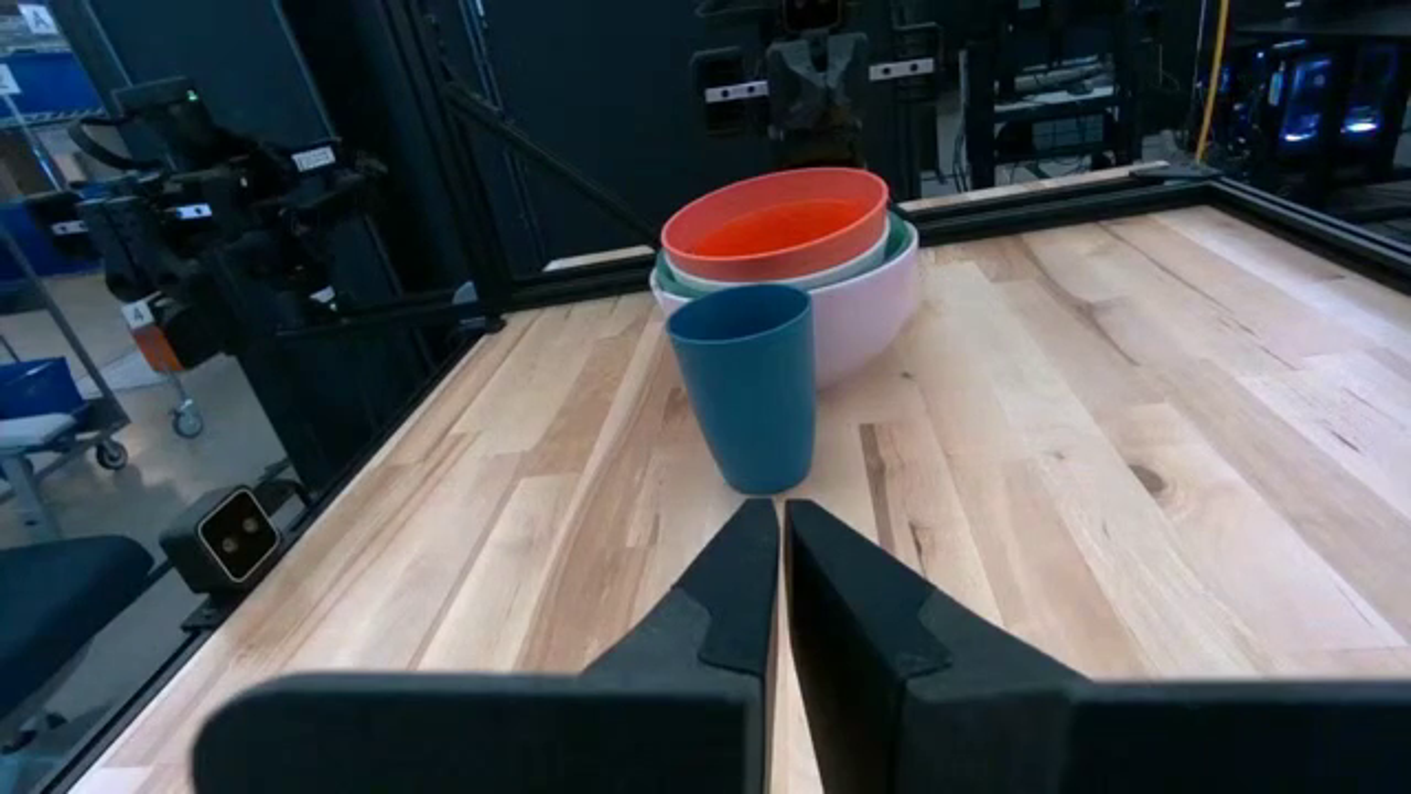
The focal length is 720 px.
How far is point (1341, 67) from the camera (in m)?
2.99
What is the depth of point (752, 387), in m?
0.36
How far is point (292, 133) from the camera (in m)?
1.50
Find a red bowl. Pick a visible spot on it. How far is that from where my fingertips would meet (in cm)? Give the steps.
Where the fingertips would meet: pixel (778, 524), depth ≈ 10.9 cm
Red bowl: pixel (790, 221), depth ≈ 52.9 cm
Ahead = object depth − fingertip depth = 52.9 − 10.9 = 42.0 cm
Right of the fingertips ≈ 5.0 cm
Down from the fingertips ≈ -15.2 cm
Total distance = √(ahead² + right² + down²) = √(42.0² + 5.0² + (-15.2)²) = 44.9 cm
